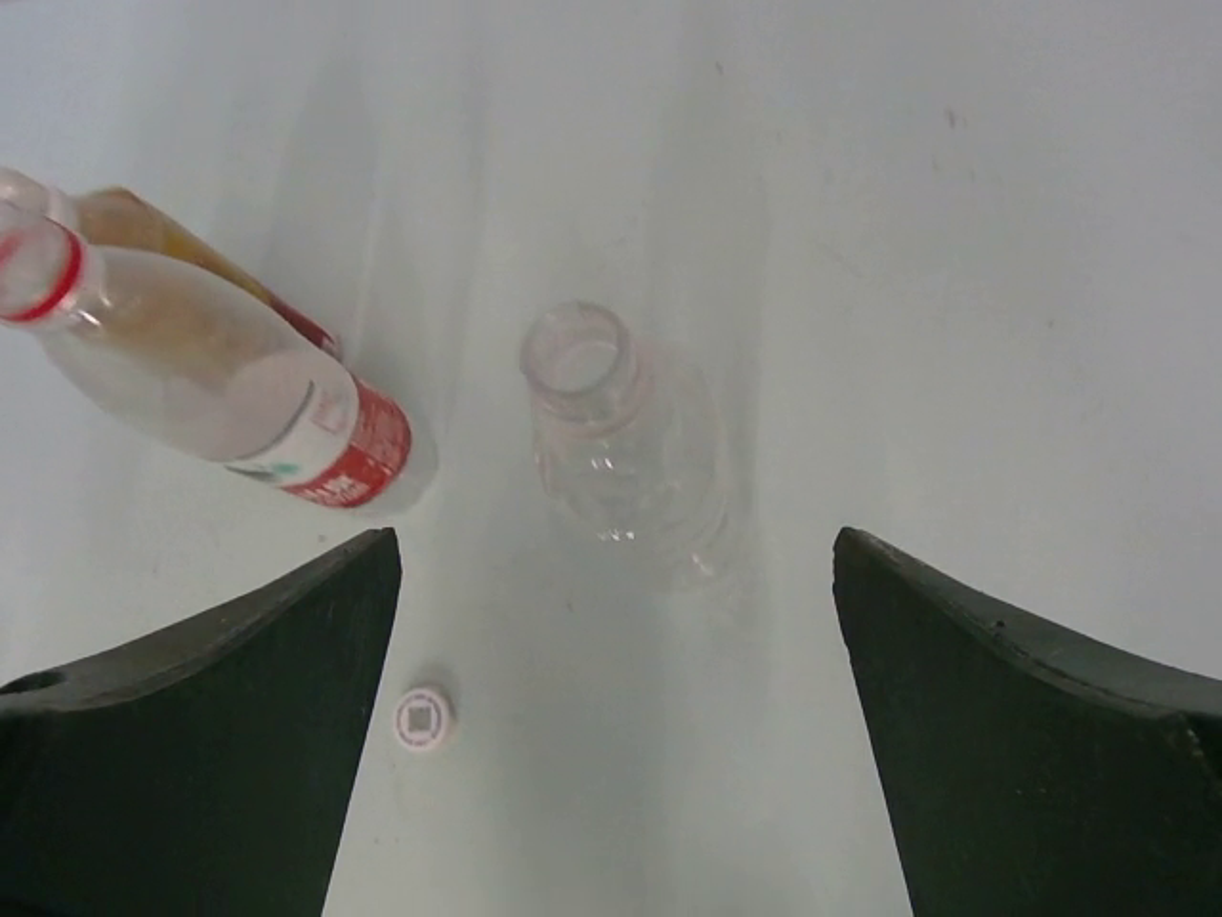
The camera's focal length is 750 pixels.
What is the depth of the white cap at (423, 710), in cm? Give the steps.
Physical size ≈ 2.9 cm
Edges: (423, 686), (423, 751)
Size in pixels = 751 - 686 = 65 px
Distance from the camera = focal length × physical size / size in pixels = 750 × 2.9 / 65 = 33.5 cm
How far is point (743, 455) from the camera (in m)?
0.366
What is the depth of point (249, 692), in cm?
9.2
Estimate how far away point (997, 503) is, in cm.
33.6
